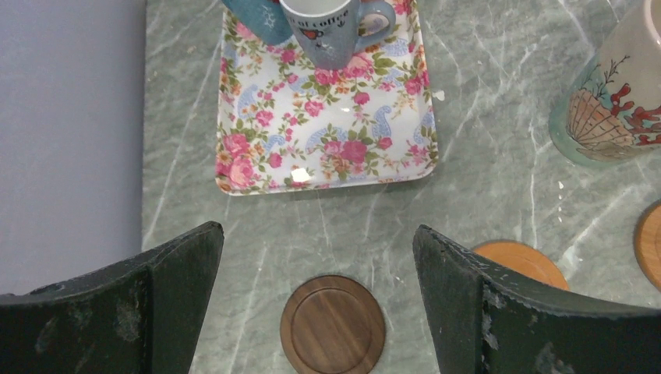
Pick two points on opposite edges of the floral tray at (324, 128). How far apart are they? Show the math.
True size ≈ 21.5 cm
Edges: (219, 104), (429, 90)
Size in the image = sqrt((429 - 219)^2 + (104 - 90)^2) = 210 px
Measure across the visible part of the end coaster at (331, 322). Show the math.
True size ≈ 8.9 cm
Edges: (281, 324), (384, 324)
Size in the image = 384 - 281 = 103 px
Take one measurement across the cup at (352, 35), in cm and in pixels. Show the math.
True size ≈ 8.7 cm
Edges: (294, 35), (390, 35)
Size in the image = 390 - 294 = 96 px
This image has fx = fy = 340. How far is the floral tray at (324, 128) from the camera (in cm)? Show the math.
Distance from the camera = focal length * true size / size in the image = 340 * 21.5 / 210 = 34.8 cm
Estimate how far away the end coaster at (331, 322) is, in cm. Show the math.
Distance from the camera = focal length * true size / size in the image = 340 * 8.9 / 103 = 29.4 cm
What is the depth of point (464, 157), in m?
0.312
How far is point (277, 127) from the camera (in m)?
0.349
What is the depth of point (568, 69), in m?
0.318
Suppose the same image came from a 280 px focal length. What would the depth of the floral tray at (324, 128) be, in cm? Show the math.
Distance from the camera = focal length * true size / size in the image = 280 * 21.5 / 210 = 28.7 cm
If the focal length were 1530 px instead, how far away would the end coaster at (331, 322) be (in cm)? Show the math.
Distance from the camera = focal length * true size / size in the image = 1530 * 8.9 / 103 = 132.2 cm
